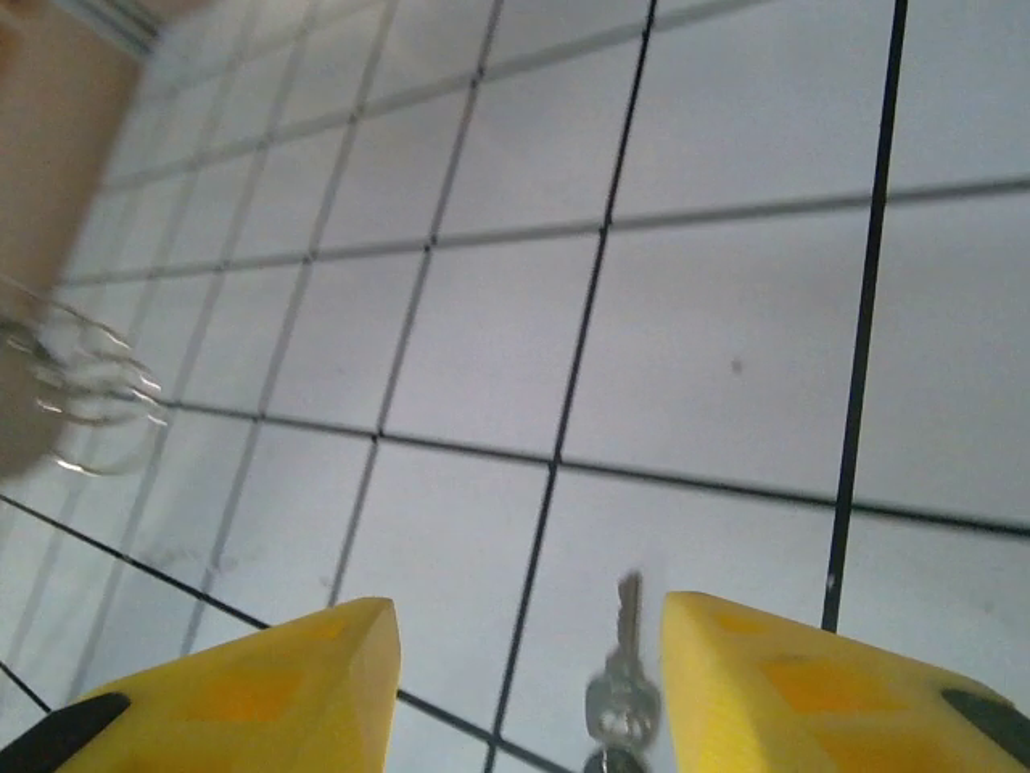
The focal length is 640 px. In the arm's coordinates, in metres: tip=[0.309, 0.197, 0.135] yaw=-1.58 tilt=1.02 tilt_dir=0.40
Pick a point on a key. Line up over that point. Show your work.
Key: at (622, 685)
Where the gripper would land: (755, 654)
Error right in the image ≈ -0.043 m
Error up in the image ≈ -0.007 m
Image right, in the arm's axes = (cos(yaw), sin(yaw)) = (cos(-1.58), sin(-1.58)) = (-0.009, -1.000)
Image up, in the arm's axes = (-sin(yaw), cos(yaw)) = (1.000, -0.009)
Move = error right × image right + error up × image up = -0.043 × (-0.009, -1.000) + (-0.007) × (1.000, -0.009) = (-0.007, 0.043) m
New position = tip + move = (0.309, 0.197) + (-0.007, 0.043) = (0.302, 0.240) m
Length of the move = √((-0.007)² + 0.043²) = 0.044 m
Already lined up (within 0.02 m)? 0.044 ≥ 0.02, so no
